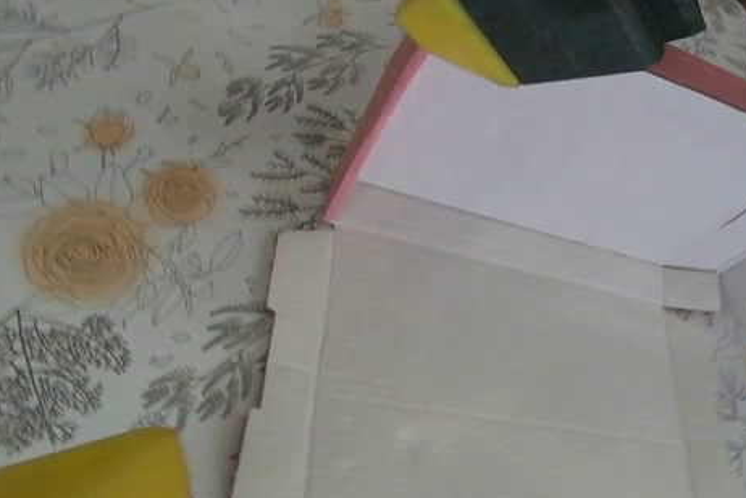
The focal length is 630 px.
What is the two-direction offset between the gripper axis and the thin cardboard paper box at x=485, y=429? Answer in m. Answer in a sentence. Aligning the claw with the thin cardboard paper box at x=485, y=429 in the gripper's own frame takes 0.007 meters to the right and 0.125 meters down.
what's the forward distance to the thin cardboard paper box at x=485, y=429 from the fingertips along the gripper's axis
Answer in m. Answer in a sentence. The axial distance from the jaws to the thin cardboard paper box at x=485, y=429 is 0.134 meters.
